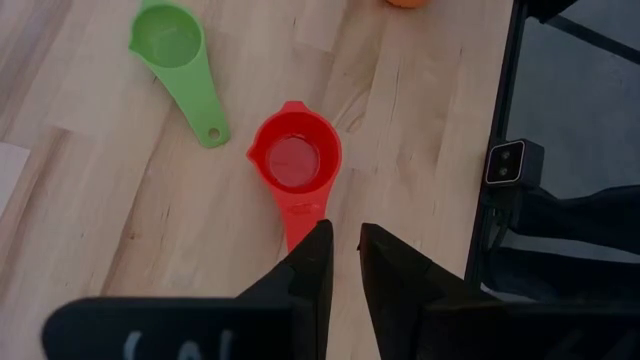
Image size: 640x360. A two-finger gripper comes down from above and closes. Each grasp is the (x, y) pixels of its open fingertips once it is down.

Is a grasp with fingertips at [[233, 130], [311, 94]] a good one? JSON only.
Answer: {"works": false, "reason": "slips"}

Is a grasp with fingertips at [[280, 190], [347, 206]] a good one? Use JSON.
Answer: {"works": false, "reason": "finger_hits_object"}

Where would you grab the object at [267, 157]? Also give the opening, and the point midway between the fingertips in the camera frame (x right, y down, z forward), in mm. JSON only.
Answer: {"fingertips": [[261, 201], [344, 156]], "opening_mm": 90, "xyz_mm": [-16, -5, 303]}

